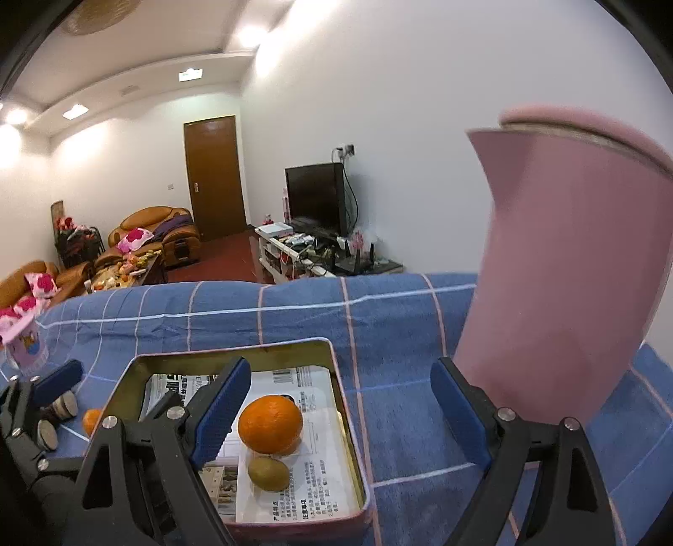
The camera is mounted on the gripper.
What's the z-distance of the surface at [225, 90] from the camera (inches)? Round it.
Approximately 121 inches.
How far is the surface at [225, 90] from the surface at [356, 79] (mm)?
Approximately 3498 millimeters.
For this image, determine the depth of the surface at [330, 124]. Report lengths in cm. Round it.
Approximately 151 centimeters.
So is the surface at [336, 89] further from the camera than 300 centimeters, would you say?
Nope.
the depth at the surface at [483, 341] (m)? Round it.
Approximately 0.14 meters.
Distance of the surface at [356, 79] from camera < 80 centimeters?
Nope.
